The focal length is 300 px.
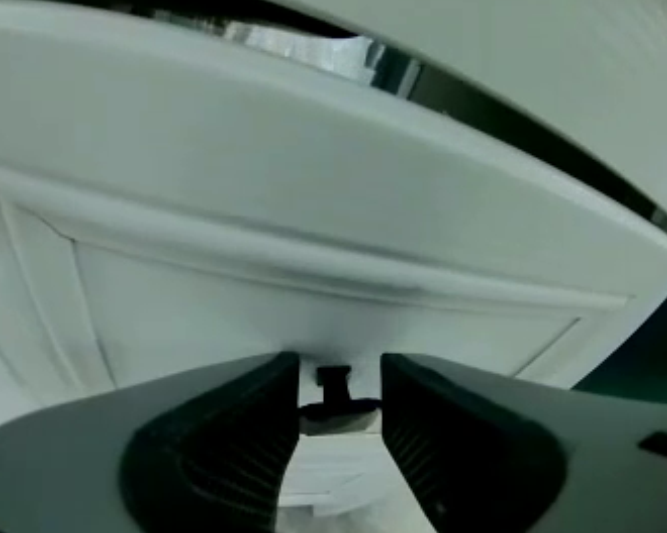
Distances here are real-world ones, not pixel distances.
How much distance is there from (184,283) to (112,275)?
20 mm

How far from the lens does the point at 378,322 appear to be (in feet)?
0.321

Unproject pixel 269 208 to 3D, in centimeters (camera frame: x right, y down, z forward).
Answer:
(-1.3, -1.2, 6.2)

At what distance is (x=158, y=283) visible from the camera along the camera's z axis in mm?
76

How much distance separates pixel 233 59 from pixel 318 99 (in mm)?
16

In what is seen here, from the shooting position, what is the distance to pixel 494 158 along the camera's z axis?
6.1 centimetres

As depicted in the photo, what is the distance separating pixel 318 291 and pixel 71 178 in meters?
0.064

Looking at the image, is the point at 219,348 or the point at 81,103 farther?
the point at 219,348

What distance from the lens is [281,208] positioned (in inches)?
2.45

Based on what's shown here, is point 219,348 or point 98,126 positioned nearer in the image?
point 98,126

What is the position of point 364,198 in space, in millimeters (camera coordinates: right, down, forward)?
(7, -15, 64)

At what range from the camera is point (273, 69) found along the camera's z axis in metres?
0.043

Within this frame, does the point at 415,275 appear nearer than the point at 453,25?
No

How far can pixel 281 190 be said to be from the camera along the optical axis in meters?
0.059

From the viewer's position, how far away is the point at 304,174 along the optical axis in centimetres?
5.7

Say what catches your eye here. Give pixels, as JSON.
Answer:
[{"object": "knob", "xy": [334, 394]}]

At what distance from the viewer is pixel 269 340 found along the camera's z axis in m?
0.097

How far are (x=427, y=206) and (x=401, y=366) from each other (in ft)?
0.164
